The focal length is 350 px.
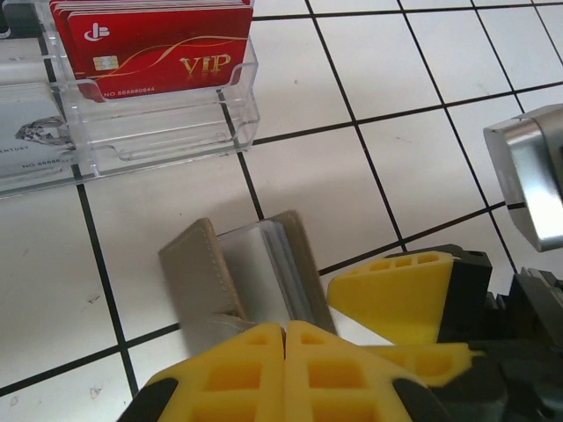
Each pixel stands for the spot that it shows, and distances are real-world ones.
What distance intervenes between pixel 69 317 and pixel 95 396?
43 millimetres

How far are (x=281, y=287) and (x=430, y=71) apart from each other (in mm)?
256

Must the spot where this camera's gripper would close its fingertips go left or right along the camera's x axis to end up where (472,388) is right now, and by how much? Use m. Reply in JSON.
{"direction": "right", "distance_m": 0.047}

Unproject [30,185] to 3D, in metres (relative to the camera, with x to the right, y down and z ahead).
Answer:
(-0.139, -0.015, 0.192)

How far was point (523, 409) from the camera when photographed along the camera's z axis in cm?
8.4

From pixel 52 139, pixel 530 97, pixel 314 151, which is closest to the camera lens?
pixel 52 139

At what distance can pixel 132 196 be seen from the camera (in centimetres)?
20.9

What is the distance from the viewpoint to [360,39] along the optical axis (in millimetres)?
299

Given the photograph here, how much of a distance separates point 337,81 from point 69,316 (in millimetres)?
246

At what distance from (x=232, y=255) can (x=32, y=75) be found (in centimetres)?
16.1

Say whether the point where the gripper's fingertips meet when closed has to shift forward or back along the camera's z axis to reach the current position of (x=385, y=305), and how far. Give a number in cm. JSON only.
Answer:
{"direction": "forward", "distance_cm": 7.8}

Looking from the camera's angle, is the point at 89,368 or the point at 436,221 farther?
the point at 436,221

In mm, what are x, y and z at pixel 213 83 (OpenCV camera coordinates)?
(-41, -80, 214)

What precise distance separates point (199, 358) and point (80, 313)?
0.149 meters

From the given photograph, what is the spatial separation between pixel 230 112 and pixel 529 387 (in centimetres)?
21.7

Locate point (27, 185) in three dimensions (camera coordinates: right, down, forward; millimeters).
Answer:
(-141, -16, 192)

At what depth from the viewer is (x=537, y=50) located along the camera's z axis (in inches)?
14.91

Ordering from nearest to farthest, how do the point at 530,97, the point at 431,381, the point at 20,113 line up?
the point at 431,381, the point at 20,113, the point at 530,97

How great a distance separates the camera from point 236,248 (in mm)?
194

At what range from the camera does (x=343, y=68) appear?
0.285 metres

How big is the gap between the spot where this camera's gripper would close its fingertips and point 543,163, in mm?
91

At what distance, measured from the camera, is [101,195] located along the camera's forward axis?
0.668 feet

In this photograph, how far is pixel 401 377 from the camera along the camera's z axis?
63mm

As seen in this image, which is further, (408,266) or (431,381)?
(408,266)

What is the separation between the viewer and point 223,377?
0.071m

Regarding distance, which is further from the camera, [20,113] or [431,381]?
[20,113]

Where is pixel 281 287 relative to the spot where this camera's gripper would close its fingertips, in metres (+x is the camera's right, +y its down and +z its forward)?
(0.000, 0.006, 0.091)
